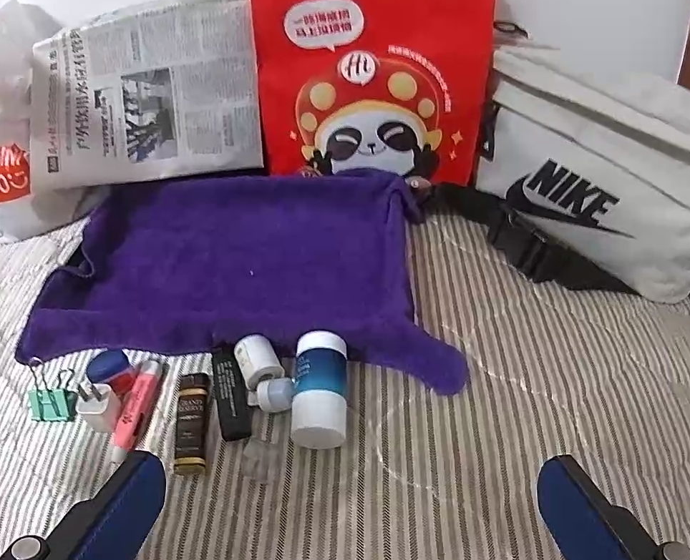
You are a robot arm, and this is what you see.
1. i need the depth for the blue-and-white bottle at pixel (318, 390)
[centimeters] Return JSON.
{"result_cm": 27.5}
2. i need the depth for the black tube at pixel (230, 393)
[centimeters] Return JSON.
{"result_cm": 30.0}
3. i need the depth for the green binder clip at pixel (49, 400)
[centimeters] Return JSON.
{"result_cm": 28.9}
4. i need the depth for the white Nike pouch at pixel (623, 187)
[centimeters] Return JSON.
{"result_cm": 33.8}
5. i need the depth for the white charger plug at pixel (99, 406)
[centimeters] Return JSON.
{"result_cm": 27.4}
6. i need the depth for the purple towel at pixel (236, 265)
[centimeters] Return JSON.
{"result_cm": 41.1}
